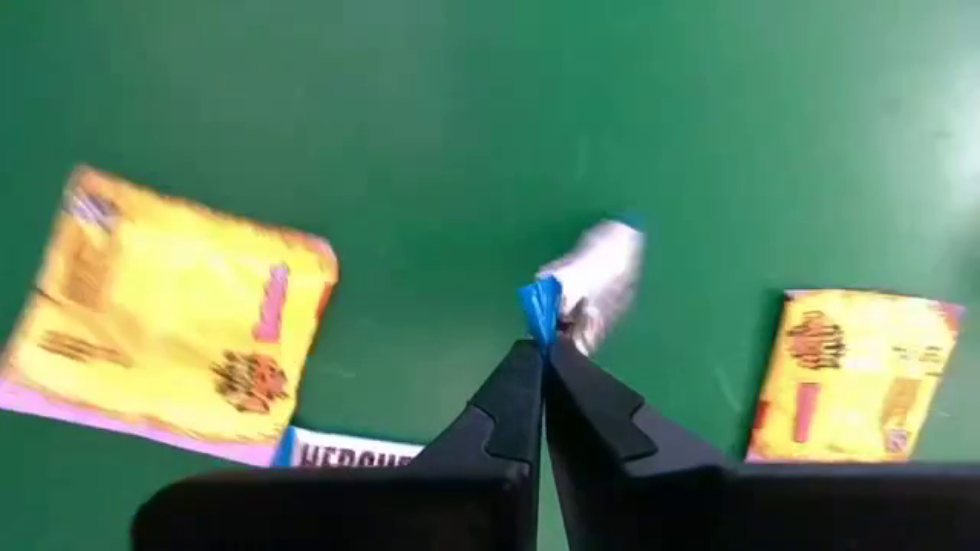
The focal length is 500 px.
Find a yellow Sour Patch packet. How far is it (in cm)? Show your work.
Position in the image: (158, 349)
Edge pixels: (37, 285), (302, 365)
Size in pixels = √((302 - 37)² + (365 - 285)²) = 277 px
True size ≈ 8.1 cm
Distance = focal length · true size / size in pixels = 500 · 8.1 / 277 = 14.6 cm
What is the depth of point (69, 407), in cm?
15.0
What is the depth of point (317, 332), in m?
0.167
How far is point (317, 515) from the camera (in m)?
0.035
